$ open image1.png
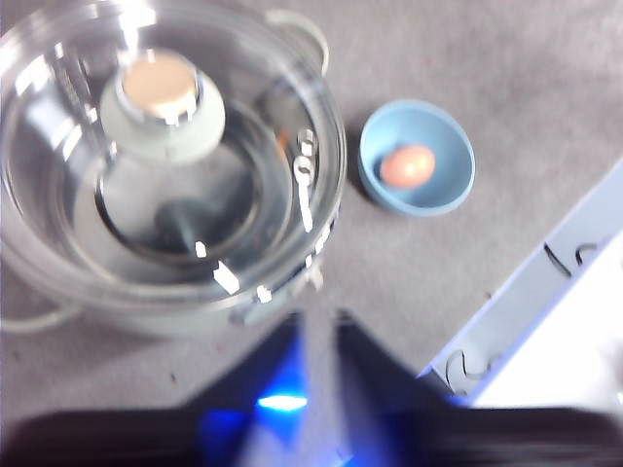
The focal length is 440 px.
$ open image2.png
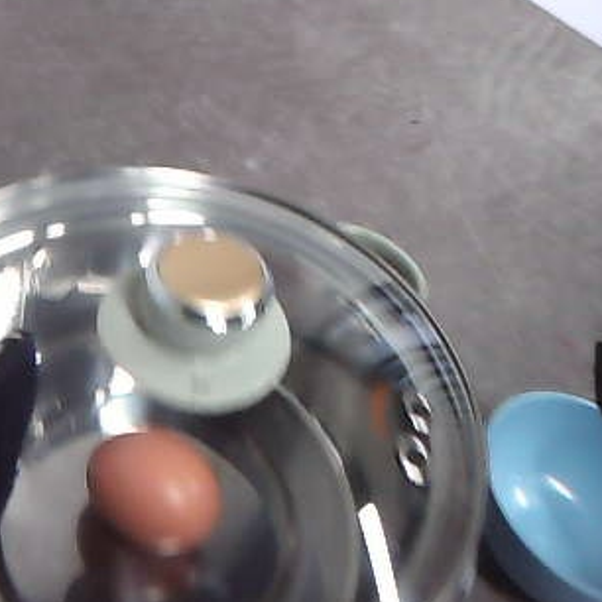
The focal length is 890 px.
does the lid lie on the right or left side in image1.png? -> left
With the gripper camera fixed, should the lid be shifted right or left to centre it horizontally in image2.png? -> right
